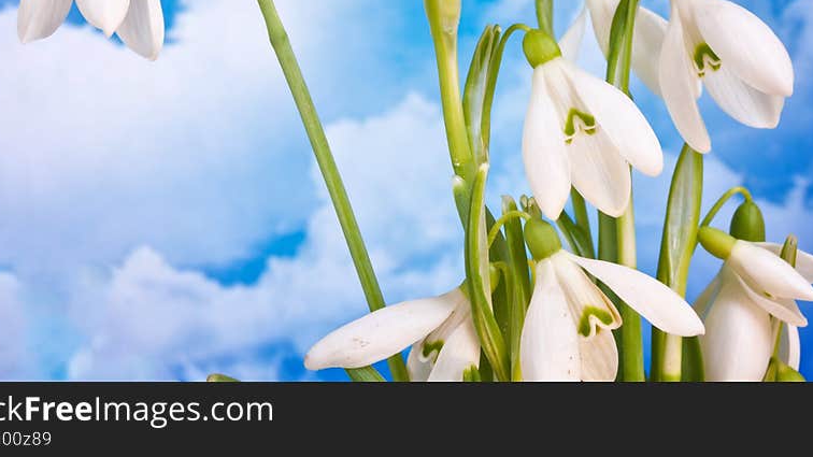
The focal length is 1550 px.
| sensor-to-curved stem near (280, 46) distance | 22 cm. |
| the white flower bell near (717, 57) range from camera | 21 cm. |
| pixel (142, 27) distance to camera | 22 cm. |
